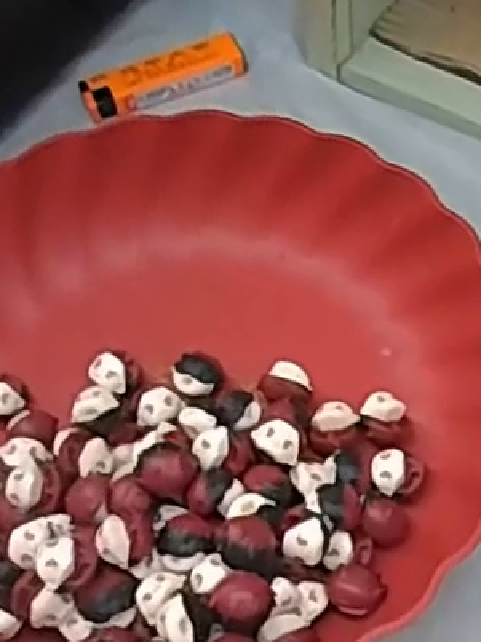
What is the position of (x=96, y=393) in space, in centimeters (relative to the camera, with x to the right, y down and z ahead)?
(-5.2, 2.7, 36.9)

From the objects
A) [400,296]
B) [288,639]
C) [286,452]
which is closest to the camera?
[288,639]

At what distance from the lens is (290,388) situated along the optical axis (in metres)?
0.387

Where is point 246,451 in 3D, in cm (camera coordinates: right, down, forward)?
(0.2, 4.7, 35.5)

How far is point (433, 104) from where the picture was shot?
0.486 metres

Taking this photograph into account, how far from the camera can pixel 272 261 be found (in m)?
0.440

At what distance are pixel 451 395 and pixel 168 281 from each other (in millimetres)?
141

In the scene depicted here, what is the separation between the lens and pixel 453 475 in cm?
35.4

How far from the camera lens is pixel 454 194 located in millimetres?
456

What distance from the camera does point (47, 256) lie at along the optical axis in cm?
44.2

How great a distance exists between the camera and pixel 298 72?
0.516 m

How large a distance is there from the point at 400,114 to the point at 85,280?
17.3cm

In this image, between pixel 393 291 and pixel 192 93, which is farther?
pixel 192 93

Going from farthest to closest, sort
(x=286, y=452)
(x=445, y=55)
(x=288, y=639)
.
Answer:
(x=445, y=55), (x=286, y=452), (x=288, y=639)

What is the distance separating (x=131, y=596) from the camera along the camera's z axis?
32.7cm

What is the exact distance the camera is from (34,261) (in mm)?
439

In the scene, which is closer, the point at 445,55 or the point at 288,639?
the point at 288,639

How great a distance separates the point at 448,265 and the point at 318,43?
17.9 centimetres

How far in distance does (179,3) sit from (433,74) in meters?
0.152

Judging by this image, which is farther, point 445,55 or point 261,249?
point 445,55

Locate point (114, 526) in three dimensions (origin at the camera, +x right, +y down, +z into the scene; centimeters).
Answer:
(-4.3, 7.0, 33.6)

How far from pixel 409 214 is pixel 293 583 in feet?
0.512

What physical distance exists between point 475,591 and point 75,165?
243mm
